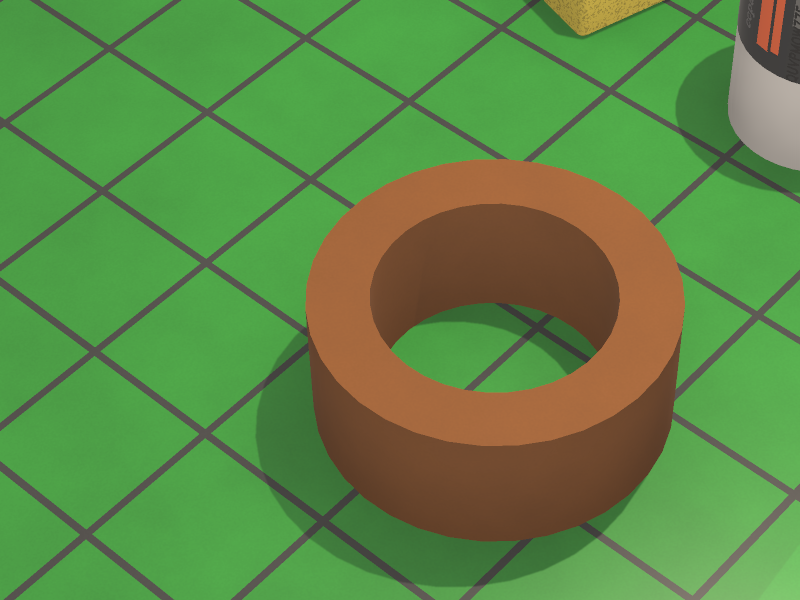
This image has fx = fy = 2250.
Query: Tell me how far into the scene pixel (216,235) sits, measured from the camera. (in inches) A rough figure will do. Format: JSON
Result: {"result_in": 30}
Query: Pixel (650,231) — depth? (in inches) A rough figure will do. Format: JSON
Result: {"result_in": 27}
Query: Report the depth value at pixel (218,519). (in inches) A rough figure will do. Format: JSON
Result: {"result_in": 27}
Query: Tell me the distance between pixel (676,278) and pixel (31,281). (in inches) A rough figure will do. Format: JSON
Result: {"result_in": 9}
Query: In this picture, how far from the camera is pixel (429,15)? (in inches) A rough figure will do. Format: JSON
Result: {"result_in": 33}
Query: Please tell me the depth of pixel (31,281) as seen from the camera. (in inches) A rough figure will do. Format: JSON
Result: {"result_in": 30}
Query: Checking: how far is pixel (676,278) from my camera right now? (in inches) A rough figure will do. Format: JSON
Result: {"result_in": 27}
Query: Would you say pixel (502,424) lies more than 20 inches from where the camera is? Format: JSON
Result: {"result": true}
